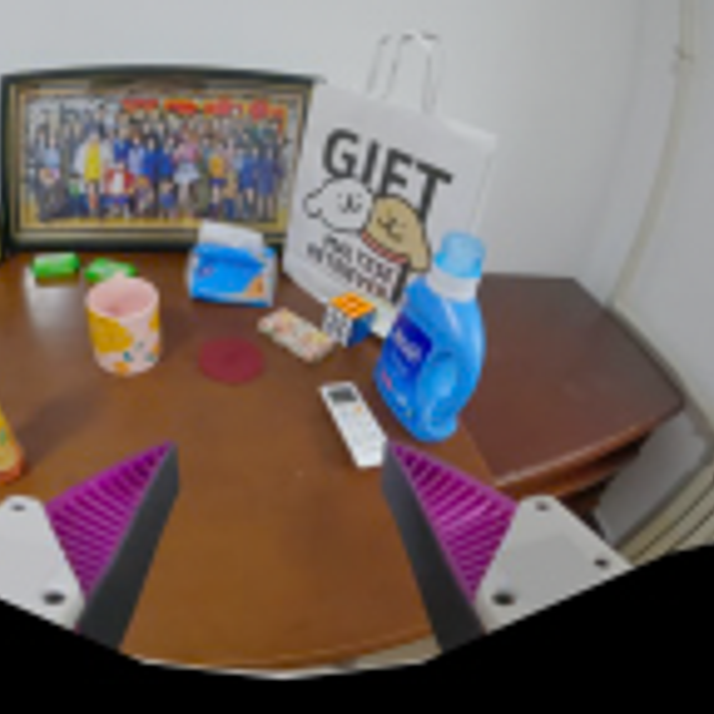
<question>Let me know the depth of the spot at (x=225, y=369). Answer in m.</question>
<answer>About 0.568 m.</answer>
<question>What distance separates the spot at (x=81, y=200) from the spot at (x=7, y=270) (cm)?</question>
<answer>About 19.8 cm.</answer>
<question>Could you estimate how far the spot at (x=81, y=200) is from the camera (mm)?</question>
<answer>About 640 mm.</answer>
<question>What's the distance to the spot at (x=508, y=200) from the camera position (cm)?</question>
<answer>About 102.8 cm.</answer>
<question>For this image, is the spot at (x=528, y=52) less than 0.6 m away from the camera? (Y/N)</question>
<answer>N.</answer>
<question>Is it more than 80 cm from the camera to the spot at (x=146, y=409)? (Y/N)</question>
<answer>N.</answer>
